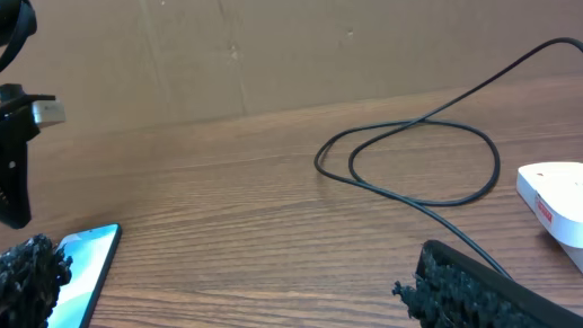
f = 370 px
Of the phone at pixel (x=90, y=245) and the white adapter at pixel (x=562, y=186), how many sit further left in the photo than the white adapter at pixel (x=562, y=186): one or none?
one
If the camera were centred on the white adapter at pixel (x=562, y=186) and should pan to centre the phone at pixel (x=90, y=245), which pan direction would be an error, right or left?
right
